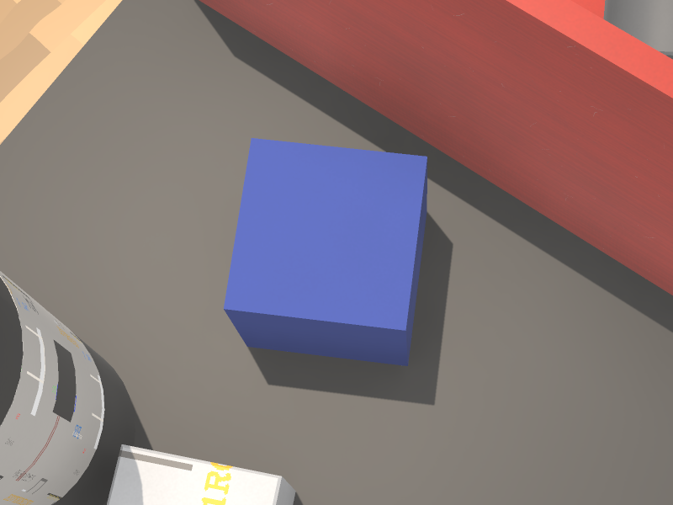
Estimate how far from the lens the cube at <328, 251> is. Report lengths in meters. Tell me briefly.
The camera is 0.354 m from the cube at <328, 251>.
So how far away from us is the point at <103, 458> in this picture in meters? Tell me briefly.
0.362 m from the camera.
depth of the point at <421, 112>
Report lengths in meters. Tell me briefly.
Roughly 0.392 m from the viewpoint.
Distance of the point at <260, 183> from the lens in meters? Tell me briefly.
0.360 m, roughly.
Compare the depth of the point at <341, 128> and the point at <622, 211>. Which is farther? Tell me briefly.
My answer is the point at <341, 128>.
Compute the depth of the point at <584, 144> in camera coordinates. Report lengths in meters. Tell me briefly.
Roughly 0.336 m from the viewpoint.
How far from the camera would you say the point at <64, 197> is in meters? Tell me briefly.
Its depth is about 0.415 m.
